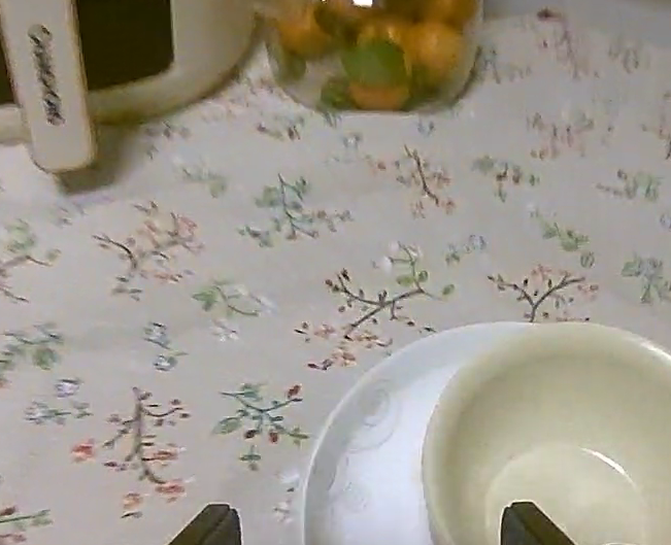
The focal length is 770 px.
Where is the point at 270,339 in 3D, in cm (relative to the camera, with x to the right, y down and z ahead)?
(-3.0, 3.0, 34.7)

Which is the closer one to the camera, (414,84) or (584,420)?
(584,420)

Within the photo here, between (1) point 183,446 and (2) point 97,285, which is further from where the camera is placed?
(2) point 97,285

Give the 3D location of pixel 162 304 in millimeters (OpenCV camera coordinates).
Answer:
(-82, 14, 356)

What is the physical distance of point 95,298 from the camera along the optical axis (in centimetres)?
35.6

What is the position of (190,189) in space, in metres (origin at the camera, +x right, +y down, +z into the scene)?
(-0.077, -0.045, 0.402)

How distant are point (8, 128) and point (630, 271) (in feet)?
1.19

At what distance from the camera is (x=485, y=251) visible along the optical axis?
0.39 m

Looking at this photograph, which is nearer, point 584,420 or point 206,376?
point 584,420

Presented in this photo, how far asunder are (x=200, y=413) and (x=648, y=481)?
0.609ft

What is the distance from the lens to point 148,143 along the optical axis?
424 mm

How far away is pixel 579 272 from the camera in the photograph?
15.48 inches

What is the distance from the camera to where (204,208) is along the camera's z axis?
39.5 cm

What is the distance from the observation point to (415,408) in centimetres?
29.1

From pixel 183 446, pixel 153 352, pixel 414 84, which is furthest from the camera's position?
pixel 414 84

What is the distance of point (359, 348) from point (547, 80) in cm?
27.5

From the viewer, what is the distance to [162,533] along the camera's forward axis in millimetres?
279

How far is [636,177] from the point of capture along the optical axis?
454 mm

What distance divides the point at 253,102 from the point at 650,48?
33.3cm

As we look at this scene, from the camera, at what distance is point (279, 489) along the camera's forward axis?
29.6cm

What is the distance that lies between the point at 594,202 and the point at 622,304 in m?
0.08

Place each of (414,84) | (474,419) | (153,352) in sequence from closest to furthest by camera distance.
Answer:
(474,419), (153,352), (414,84)

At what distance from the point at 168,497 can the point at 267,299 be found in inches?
4.26
